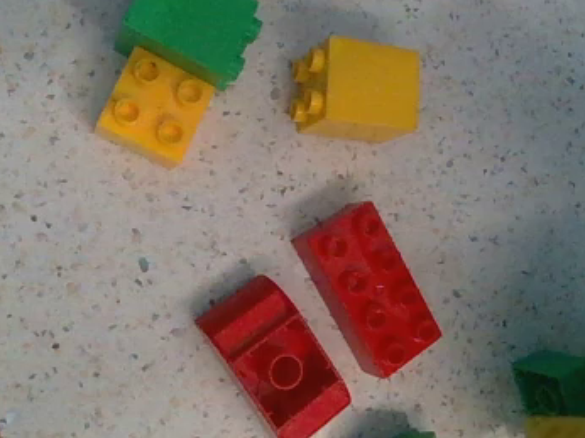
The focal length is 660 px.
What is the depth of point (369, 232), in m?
0.26
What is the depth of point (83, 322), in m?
0.23
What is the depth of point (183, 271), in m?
0.25
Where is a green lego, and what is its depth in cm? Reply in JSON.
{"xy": [188, 16], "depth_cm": 22.4}
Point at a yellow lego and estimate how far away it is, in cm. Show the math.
Position in the image: (357, 92)
Opposite edges: (296, 81), (418, 96)
Size in the image = sqrt((418 - 296)**2 + (96 - 81)**2) = 123 px
Real size ~ 4.9 cm
Depth = focal length * real size / size in the image = 660 * 4.9 / 123 = 26.3 cm
